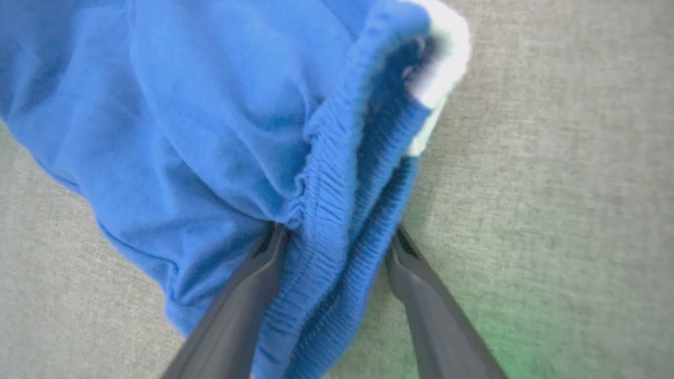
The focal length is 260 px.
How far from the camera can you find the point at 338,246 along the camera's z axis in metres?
0.086

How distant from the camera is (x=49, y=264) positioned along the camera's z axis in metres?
0.147

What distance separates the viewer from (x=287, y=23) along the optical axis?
0.316ft

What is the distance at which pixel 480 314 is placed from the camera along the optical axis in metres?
0.085

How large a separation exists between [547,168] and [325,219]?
0.248 feet

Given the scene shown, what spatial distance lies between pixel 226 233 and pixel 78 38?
159 mm

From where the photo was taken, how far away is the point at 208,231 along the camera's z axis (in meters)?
0.098

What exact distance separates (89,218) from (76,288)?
4.0 centimetres

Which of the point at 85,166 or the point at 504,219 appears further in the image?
the point at 85,166

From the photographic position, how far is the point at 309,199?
86mm

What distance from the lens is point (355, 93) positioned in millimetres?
70

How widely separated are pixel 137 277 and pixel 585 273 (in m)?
0.184

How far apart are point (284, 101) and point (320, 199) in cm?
3.6

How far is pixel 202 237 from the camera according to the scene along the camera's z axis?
0.318 feet

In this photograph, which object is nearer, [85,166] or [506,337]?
[506,337]

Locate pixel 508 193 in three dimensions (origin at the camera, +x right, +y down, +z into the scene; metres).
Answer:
(0.058, -0.005, 0.086)

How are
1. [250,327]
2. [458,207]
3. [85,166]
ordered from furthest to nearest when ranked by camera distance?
[85,166] > [458,207] > [250,327]

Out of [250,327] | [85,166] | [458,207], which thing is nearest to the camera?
[250,327]

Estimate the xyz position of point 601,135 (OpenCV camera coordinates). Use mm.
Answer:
(87, -24, 81)

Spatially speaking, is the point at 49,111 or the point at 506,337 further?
the point at 49,111

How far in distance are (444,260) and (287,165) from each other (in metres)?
0.064

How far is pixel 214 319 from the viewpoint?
6.4cm

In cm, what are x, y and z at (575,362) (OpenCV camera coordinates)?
(7.5, 4.9, 7.7)
